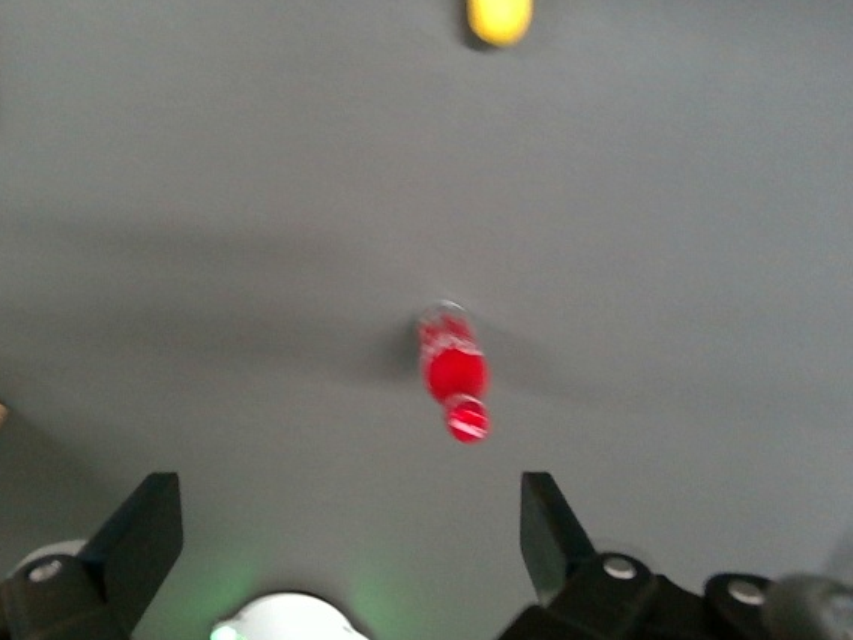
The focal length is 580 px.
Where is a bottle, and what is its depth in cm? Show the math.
Position in the image: (451, 358)
Endpoints: (425, 379), (486, 365)
Size in pixels = √((486 − 425)² + (379 − 365)²) = 63 px
Actual size ≈ 5.0 cm
Distance from the camera = focal length × actual size / size in pixels = 580 × 5.0 / 63 = 46.0 cm
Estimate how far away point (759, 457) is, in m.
0.624
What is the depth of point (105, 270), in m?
0.546
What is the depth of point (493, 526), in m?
0.647
